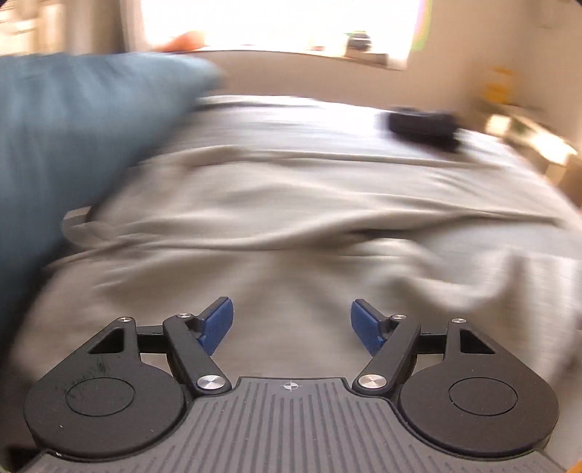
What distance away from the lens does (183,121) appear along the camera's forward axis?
0.540 m

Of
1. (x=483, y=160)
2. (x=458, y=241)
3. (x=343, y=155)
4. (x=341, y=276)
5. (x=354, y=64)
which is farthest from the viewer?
(x=354, y=64)

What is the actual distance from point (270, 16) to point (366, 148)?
1.726 metres

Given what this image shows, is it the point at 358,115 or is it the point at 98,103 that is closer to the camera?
the point at 98,103

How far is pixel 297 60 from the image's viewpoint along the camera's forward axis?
1.213 meters

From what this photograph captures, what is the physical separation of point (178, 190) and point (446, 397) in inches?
12.88

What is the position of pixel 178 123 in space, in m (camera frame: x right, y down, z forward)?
(-0.229, -0.230, 0.474)

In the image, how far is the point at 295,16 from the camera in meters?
1.476

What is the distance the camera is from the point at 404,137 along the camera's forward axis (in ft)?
1.998

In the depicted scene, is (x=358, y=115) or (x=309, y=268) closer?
(x=309, y=268)

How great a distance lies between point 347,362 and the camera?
0.187 m

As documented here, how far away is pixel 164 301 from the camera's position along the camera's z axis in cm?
19.7

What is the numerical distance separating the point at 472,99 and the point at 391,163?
1.622 meters

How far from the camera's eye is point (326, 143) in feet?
1.641

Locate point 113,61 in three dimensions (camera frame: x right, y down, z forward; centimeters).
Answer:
(-33.5, -33.0, 34.1)

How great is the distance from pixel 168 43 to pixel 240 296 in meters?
1.495

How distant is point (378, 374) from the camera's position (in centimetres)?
6.4

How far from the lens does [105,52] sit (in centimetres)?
75.1

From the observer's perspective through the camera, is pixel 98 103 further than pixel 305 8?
No

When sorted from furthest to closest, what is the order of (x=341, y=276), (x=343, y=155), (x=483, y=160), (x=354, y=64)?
1. (x=354, y=64)
2. (x=483, y=160)
3. (x=343, y=155)
4. (x=341, y=276)

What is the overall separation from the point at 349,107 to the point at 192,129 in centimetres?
49.2

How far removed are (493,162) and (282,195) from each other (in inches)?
28.13

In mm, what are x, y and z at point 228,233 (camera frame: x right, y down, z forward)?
(-65, -6, 269)
